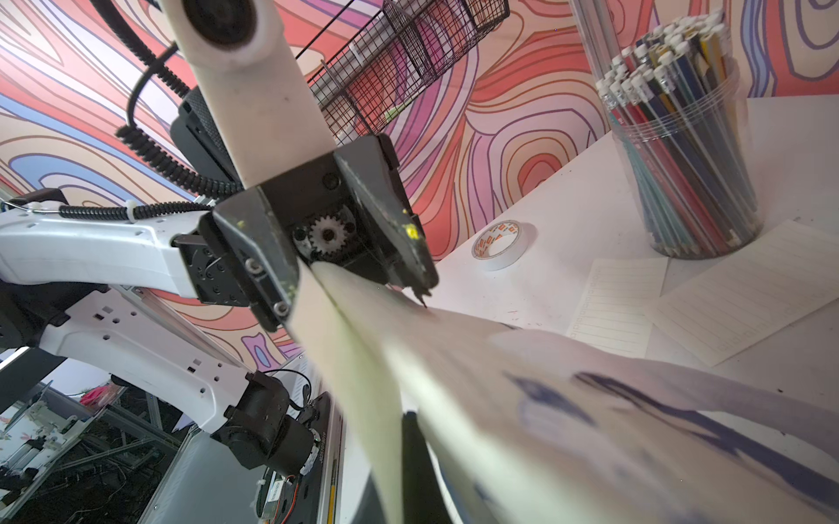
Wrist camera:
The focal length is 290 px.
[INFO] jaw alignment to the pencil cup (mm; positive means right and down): [232, -55]
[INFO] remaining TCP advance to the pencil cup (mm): 196
